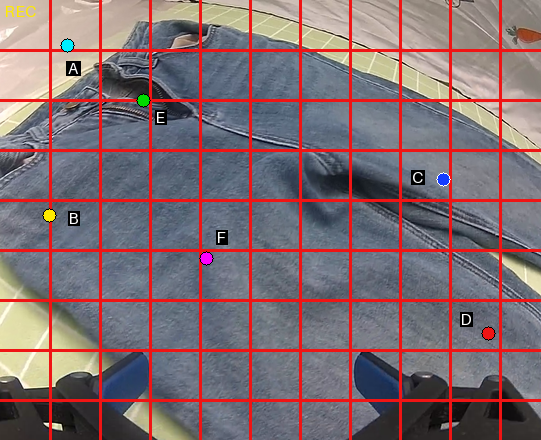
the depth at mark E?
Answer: It's 11.5 inches away.
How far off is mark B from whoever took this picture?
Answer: Looks like 7.8 inches.
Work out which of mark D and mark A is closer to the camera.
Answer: Mark D sits closer.
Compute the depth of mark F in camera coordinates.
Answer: Somewhere near 7.8 inches.
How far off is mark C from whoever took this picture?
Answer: Around 12.1 inches.
